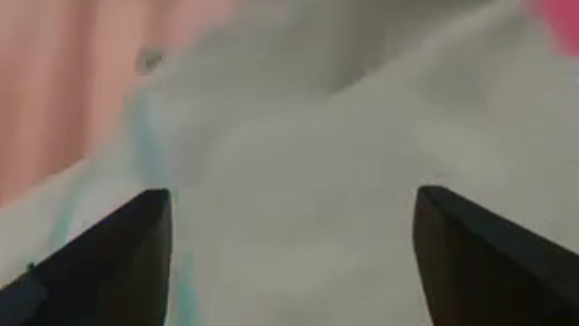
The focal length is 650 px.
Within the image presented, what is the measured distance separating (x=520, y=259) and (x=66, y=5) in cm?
44.7

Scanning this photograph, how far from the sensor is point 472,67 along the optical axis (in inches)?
10.94

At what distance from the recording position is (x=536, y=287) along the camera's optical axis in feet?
0.24

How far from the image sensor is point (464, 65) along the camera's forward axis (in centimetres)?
27.9

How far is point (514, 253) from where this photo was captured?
82 mm

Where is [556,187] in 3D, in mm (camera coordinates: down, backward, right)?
(8, -250, 98)

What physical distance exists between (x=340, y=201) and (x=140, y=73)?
0.20 m

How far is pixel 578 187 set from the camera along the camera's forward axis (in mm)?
249

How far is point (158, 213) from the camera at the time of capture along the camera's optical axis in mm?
94

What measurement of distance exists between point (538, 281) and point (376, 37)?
0.745ft

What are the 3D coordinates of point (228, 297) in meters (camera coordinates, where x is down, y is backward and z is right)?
(0.048, -0.240, -0.023)

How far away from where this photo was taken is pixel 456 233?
0.09 metres

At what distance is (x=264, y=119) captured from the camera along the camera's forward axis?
28.9 centimetres

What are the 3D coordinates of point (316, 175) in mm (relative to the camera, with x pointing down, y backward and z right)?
(4, -269, 10)

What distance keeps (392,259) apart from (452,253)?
0.15m

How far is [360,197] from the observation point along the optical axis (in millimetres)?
259
